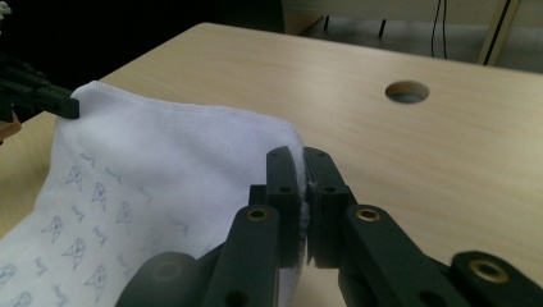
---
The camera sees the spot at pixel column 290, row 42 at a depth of 19.6 inches.
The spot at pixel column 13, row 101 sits 11.5 inches from the camera.
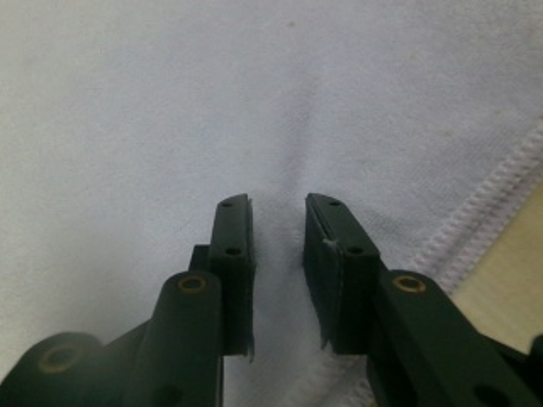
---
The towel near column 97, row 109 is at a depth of 6.7 inches.
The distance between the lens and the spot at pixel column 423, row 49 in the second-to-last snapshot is 62.0 inches.
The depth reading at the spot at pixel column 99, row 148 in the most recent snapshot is 6.4 inches.
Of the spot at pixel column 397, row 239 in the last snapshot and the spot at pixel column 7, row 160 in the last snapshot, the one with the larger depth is the spot at pixel column 7, row 160 in the last snapshot.
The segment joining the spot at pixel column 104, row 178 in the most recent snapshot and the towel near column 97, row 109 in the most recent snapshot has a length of 1.5 inches.
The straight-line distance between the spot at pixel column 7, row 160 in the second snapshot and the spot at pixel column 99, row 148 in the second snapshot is 2.0 inches.
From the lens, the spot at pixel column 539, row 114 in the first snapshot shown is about 10.7 inches away.
